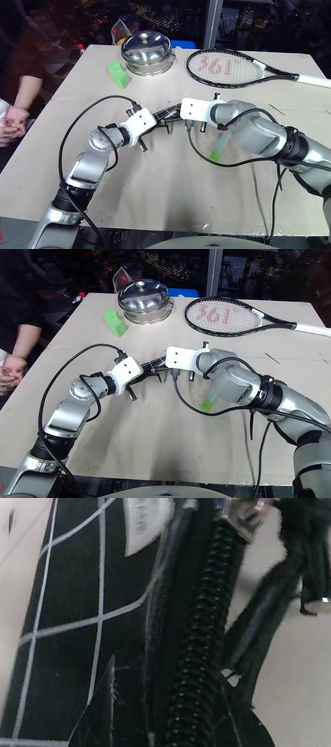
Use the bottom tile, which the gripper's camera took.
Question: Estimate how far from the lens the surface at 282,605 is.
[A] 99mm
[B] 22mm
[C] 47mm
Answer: A

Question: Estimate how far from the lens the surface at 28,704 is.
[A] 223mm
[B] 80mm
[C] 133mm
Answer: C

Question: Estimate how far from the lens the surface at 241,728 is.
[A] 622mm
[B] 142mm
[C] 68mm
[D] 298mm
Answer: C

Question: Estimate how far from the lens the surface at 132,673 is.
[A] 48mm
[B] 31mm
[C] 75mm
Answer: C

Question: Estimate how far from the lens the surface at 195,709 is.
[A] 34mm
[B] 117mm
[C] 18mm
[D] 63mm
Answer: D

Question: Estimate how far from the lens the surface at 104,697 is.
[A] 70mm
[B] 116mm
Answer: A

